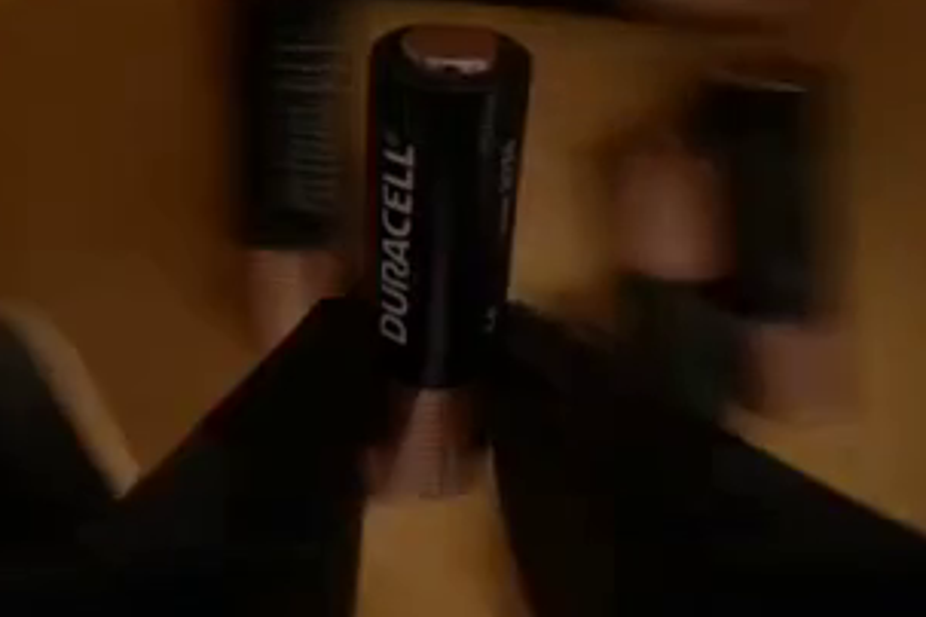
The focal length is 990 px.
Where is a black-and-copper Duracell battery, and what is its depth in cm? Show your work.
Pixel: (447, 71)
Opposite edges: (366, 257), (507, 265)
Apparent size = sqrt((507 - 366)^2 + (265 - 257)^2) = 141 px
Real size ≈ 1.3 cm
Depth = focal length * real size / apparent size = 990 * 1.3 / 141 = 9.1 cm
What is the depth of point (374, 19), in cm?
12.1
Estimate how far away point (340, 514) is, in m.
0.072
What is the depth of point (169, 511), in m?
0.062
